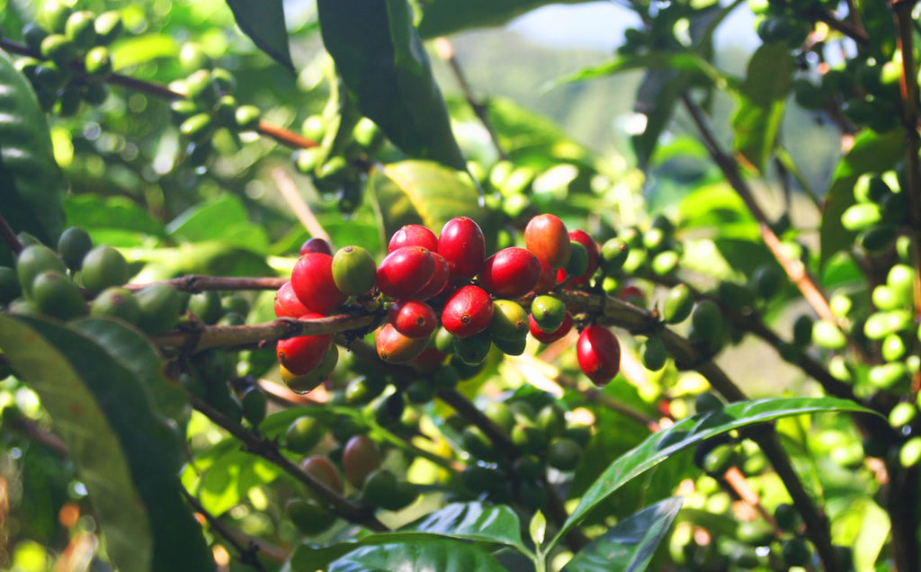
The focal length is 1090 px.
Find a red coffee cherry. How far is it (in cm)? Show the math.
Location: (462, 246)
Edges: (458, 217), (467, 279)
Apparent span = √((467 - 458)² + (279 - 217)²) = 63 px
Physical span ≈ 1.4 cm
Distance = focal length × physical span / apparent span = 1090 × 1.4 / 63 = 24.2 cm
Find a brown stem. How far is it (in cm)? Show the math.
Location: (292, 469)
Edges: (192, 398), (386, 530)
Apparent span = √((386 - 192)² + (530 - 398)²) = 235 px
Physical span ≈ 6.4 cm
Distance = focal length × physical span / apparent span = 1090 × 6.4 / 235 = 29.7 cm
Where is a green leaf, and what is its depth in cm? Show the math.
Location: (694, 435)
Edges: (550, 543), (854, 403)
Apparent span = √((854 - 550)² + (543 - 403)²) = 335 px
Physical span ≈ 8.2 cm
Distance = focal length × physical span / apparent span = 1090 × 8.2 / 335 = 26.7 cm
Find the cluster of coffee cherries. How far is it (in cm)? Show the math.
Location: (447, 298)
Edges: (275, 306), (593, 272)
Apparent span = √((593 - 275)² + (306 - 272)²) = 320 px
Physical span ≈ 7.1 cm
Distance = focal length × physical span / apparent span = 1090 × 7.1 / 320 = 24.2 cm
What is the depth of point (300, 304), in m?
0.239
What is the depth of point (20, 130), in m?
0.281
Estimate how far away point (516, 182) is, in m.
0.406
